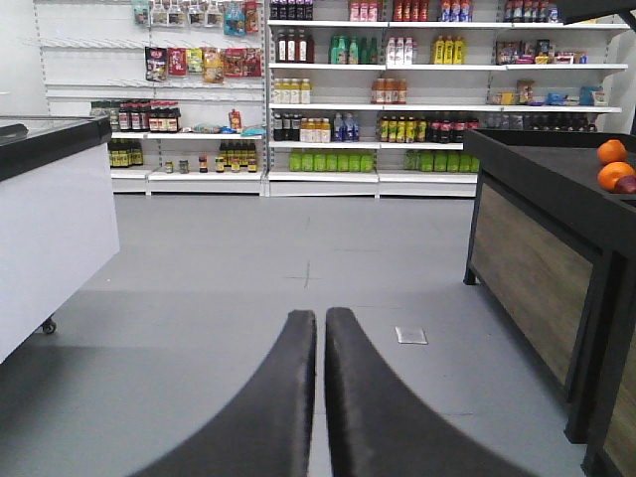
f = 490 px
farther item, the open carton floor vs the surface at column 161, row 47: No open carton floor in view
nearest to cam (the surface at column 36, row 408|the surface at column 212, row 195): The surface at column 36, row 408
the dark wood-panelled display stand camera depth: 164 centimeters
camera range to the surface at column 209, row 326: 200 centimeters
